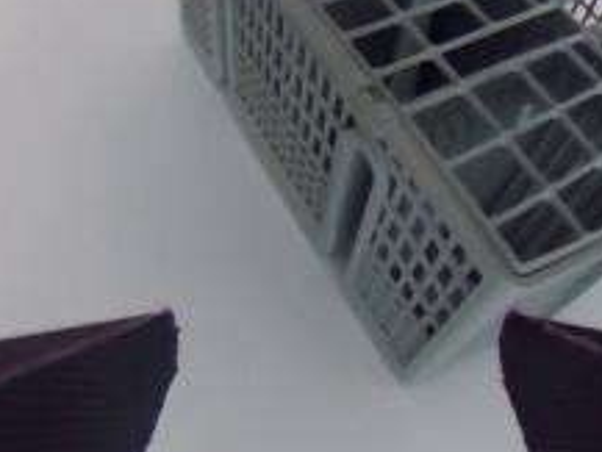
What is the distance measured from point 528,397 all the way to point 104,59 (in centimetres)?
27.1

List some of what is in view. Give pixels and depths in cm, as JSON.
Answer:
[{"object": "grey utensil basket", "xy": [567, 170], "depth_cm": 14.8}]

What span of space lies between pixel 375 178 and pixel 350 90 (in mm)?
27

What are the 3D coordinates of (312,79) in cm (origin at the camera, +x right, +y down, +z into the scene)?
(0.3, -4.4, 18.6)

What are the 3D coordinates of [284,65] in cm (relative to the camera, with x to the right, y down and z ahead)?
(-0.6, -5.2, 20.1)

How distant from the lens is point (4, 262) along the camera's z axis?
0.819ft

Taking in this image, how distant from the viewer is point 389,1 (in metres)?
0.171

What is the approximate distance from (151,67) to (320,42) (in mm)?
158

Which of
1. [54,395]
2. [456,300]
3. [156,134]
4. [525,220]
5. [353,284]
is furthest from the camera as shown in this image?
[156,134]

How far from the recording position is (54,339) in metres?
0.080

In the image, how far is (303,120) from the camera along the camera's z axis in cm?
20.7

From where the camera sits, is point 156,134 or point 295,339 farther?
point 156,134

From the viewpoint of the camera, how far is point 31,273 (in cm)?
24.8

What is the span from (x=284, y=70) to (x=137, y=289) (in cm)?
10.8

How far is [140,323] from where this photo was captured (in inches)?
3.77

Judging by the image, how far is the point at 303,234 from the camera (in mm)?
262

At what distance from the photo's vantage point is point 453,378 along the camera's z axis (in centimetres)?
23.9

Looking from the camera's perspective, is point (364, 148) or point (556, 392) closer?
point (556, 392)
